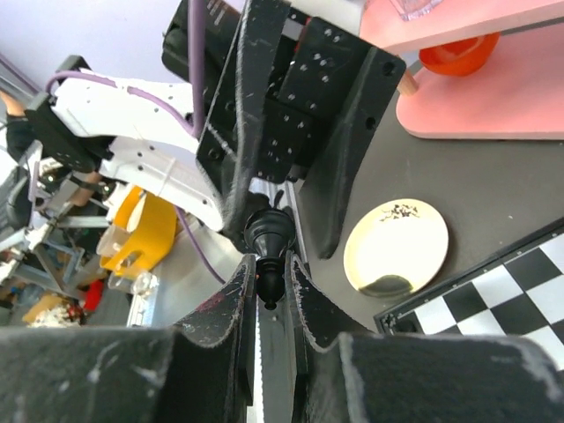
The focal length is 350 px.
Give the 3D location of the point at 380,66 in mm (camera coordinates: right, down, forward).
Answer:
(53, -80, 187)

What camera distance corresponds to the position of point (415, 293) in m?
0.419

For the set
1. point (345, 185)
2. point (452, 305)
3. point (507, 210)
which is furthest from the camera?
point (507, 210)

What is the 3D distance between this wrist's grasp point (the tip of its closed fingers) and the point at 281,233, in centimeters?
1.6

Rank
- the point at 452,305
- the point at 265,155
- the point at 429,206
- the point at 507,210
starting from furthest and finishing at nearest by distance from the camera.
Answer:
the point at 429,206, the point at 507,210, the point at 452,305, the point at 265,155

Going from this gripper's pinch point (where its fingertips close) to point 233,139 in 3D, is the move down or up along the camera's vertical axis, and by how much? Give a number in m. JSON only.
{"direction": "up", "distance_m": 0.061}

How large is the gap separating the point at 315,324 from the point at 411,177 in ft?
1.635

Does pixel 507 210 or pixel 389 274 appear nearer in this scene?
pixel 507 210

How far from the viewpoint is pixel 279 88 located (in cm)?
19.8

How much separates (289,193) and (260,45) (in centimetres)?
55.1

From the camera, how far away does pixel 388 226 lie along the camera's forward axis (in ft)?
1.661

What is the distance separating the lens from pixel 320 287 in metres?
0.542

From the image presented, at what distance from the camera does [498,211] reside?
0.412 metres

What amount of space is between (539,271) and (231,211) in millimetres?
335

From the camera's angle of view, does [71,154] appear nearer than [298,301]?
No

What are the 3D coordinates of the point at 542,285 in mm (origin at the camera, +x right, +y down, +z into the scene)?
(249, 68, 326)

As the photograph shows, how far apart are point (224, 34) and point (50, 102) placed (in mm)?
255

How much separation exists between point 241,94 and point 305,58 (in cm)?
5.1

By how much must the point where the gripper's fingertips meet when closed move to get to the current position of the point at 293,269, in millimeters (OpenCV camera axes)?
(8, -1, -28)

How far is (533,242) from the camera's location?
13.81 inches

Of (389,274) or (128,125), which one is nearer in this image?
(128,125)

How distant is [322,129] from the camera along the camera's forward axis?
0.703 feet

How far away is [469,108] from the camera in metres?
0.490

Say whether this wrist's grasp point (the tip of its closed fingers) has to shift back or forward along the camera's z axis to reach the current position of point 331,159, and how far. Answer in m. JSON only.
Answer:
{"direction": "forward", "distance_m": 0.039}

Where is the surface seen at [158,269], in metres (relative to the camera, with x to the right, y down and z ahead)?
(-0.356, 0.158, 0.991)

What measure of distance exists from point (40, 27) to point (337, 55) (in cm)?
87.2

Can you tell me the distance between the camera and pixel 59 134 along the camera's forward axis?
39.8cm
